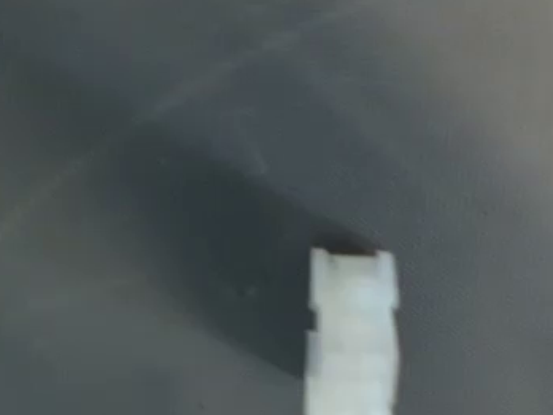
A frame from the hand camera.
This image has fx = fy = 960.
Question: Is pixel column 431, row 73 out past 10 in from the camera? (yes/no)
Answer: no

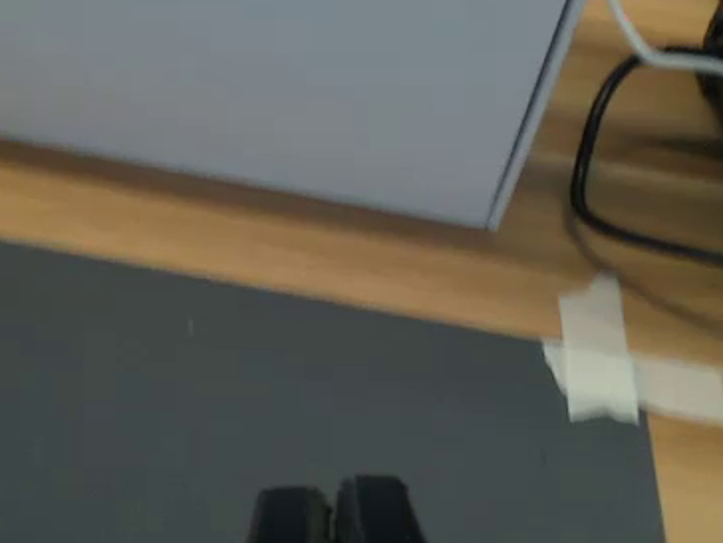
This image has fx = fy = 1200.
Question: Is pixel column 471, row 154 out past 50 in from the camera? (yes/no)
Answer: no

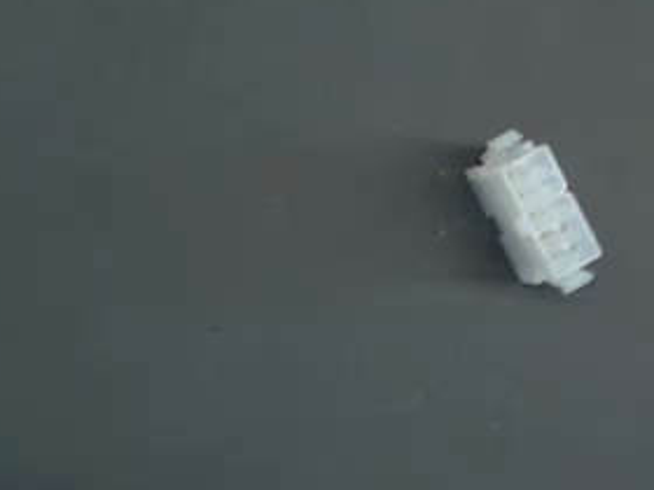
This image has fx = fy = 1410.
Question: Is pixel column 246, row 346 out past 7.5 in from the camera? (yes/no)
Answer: yes

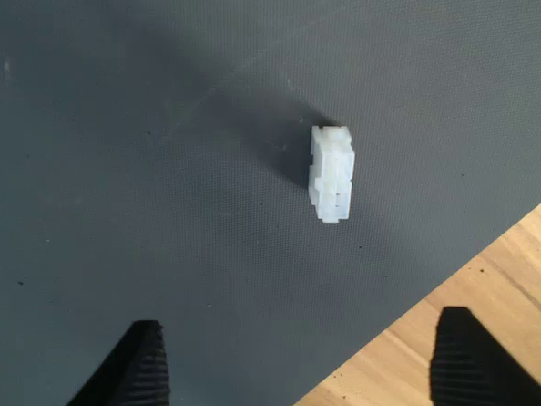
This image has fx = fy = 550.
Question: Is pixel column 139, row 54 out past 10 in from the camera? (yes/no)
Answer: no

